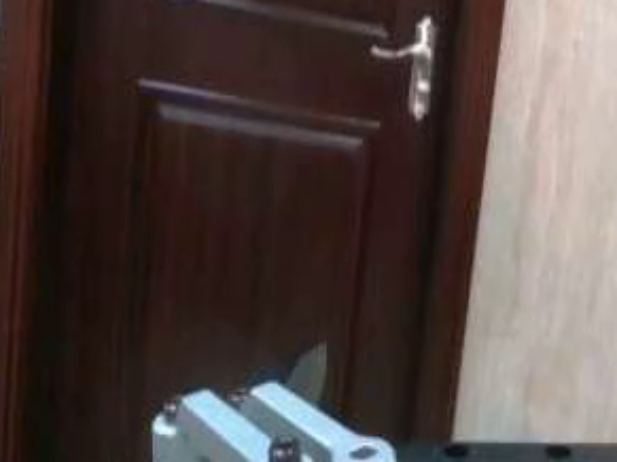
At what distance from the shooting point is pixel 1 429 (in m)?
1.287

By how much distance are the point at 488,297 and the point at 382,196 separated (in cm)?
24.8

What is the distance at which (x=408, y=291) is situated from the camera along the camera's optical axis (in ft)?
4.406

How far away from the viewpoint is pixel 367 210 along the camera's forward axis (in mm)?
1321

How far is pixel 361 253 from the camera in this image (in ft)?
4.375

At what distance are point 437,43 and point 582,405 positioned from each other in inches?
23.18

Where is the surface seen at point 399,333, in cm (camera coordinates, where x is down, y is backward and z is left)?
(14.9, -135.8, -18.3)

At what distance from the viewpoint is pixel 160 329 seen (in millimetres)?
1371

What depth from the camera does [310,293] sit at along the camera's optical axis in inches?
53.11

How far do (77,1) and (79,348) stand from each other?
0.469 m

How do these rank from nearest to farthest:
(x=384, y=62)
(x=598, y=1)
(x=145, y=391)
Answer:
1. (x=598, y=1)
2. (x=384, y=62)
3. (x=145, y=391)

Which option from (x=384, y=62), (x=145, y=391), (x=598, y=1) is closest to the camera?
(x=598, y=1)

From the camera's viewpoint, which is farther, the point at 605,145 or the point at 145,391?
the point at 145,391

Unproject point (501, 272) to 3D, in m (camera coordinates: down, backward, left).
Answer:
(0.058, -1.229, -0.355)

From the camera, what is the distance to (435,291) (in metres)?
1.221

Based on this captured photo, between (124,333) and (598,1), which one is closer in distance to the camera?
(598,1)

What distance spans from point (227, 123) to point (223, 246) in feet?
0.563

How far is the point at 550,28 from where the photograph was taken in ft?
3.807

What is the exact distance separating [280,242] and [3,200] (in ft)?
1.468

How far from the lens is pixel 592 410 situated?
1.264 m

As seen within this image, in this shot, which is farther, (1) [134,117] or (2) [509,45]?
(1) [134,117]

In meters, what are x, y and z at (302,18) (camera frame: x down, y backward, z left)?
(-0.295, -1.270, 0.008)

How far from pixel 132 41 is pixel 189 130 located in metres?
0.152
